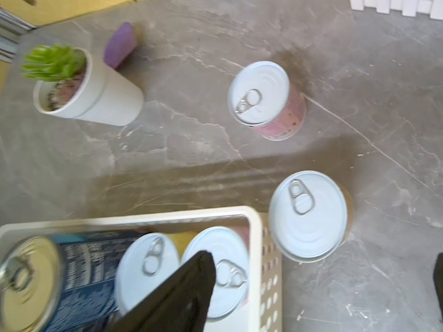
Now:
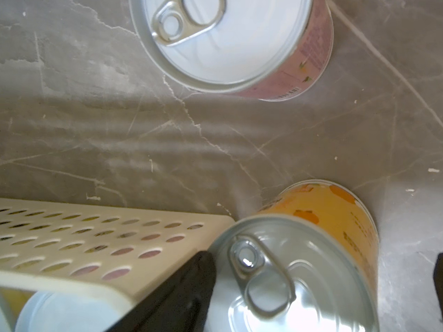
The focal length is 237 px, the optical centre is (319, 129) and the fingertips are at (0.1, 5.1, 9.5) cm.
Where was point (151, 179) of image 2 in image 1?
[219, 194]
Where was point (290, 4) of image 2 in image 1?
[282, 92]
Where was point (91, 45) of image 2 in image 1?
[193, 134]
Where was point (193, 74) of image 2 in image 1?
[249, 121]
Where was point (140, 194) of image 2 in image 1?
[213, 204]
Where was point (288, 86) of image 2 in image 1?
[286, 126]
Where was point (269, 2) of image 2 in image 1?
[275, 93]
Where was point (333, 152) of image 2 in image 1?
[312, 157]
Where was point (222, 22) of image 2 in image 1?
[260, 103]
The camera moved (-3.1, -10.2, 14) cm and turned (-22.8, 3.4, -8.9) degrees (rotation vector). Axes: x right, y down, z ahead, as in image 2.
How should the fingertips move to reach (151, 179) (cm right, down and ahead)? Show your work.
In image 1: (219, 194)
Lens distortion: small
With the camera's turn undone = (219, 194) rotated by (22.8, -3.4, 8.9) degrees = (202, 81)
Parallax in y = 81 - 179 = -98 px
Pixels from centre = 81 - 129 = -48 px
Depth = (focal length · move down - pixels from centre · move ahead) / parallax = (237 · (-10.2) - (-48) · 14) / (-98) = (-2417.4 - (-672)) / (-98) = -1745.4 / (-98) = 17.8 cm
Right of the camera ≈ -12.7 cm
Down from the camera ≈ 3.5 cm
From the fingertips = (right, down, depth) - fingertips = (-12.7, 3.5, 17.8) - (0.1, 5.1, 9.5) = (-12.8, -1.6, 8.3) cm
If I closed now, would that point be between the fingertips? no
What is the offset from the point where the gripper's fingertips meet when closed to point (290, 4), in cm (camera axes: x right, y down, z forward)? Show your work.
In image 1: (282, 92)
Lens distortion: small
With the camera's turn undone = (282, 92) rotated by (22.8, -3.4, 8.9) degrees = (275, -26)
Parallax in y = -26 - 4 = -30 px
Pixels from centre = -26 - 129 = -155 px
Depth = (focal length · move down - pixels from centre · move ahead) / parallax = (237 · (-10.2) - (-155) · 14) / (-30) = (-2417.4 - (-2170)) / (-30) = -247.4 / (-30) = 8.2 cm
Right of the camera ≈ -1.0 cm
Down from the camera ≈ -4.0 cm
From the fingertips = (right, down, depth) - fingertips = (-1.0, -4.0, 8.2) - (0.1, 5.1, 9.5) = (-1.1, -9.1, -1.3) cm
If I closed now, would that point be between the fingertips? no
